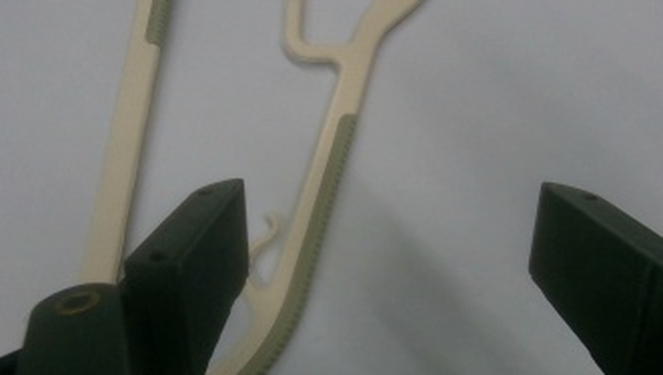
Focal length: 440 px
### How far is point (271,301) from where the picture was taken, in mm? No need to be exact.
144

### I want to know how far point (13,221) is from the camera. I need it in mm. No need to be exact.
154

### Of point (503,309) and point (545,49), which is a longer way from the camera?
point (545,49)

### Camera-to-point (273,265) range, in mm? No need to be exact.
148

